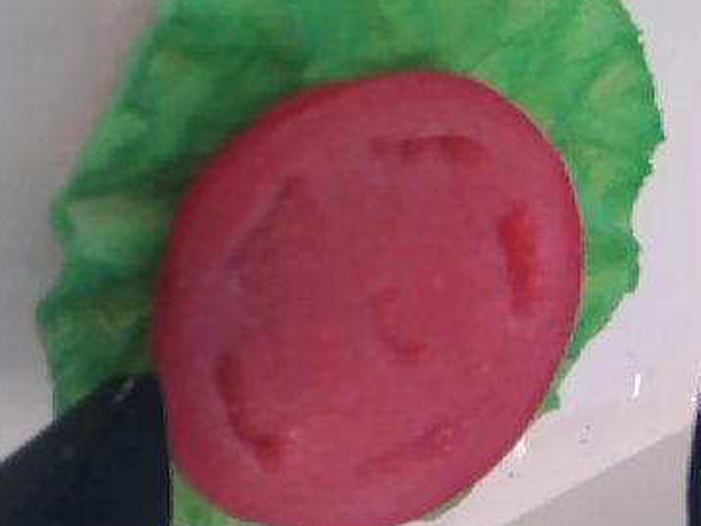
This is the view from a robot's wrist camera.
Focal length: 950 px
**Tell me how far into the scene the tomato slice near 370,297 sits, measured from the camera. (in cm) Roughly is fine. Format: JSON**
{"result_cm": 16}

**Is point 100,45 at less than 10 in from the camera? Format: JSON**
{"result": true}

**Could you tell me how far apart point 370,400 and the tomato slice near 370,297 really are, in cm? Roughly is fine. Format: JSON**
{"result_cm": 2}

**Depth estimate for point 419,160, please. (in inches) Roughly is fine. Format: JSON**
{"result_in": 6}

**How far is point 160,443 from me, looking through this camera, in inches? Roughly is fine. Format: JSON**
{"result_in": 5}

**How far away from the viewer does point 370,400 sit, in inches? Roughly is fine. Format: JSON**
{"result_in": 6}

